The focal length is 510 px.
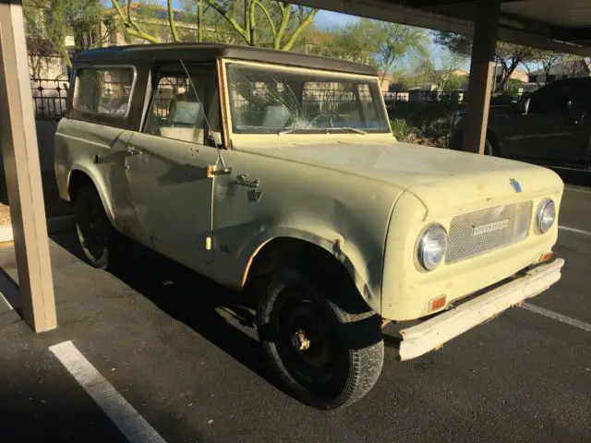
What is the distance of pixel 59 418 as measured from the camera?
9.05 ft

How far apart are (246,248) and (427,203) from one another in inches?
44.6

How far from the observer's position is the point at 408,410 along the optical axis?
2920 mm

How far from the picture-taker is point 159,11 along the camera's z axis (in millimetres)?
26125

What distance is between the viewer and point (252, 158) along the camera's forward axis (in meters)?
3.03

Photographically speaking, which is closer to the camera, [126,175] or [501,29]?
[126,175]

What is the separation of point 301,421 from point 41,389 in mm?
1541

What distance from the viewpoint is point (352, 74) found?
407cm

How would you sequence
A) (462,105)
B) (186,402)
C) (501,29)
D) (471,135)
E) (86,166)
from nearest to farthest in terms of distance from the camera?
(186,402)
(86,166)
(471,135)
(501,29)
(462,105)

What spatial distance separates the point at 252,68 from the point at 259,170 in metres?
0.88

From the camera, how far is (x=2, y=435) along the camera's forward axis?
2605 mm

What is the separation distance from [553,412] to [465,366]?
60 centimetres

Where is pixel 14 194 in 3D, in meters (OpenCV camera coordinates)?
(-1.89, -0.18, 3.44)

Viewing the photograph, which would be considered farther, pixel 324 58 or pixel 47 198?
pixel 47 198

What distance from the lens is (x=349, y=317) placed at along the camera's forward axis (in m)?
2.59

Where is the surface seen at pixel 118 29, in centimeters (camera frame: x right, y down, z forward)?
(-808, -880, 2344)

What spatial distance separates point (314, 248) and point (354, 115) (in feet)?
5.62

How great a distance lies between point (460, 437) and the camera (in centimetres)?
270

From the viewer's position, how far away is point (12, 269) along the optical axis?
484 centimetres

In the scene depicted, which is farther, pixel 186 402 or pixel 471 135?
pixel 471 135

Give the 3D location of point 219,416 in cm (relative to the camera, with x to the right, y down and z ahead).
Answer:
(-42, 107, 280)

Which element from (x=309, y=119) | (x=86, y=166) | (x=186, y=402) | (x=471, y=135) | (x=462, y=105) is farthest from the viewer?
(x=462, y=105)

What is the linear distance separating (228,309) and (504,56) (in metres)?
34.5
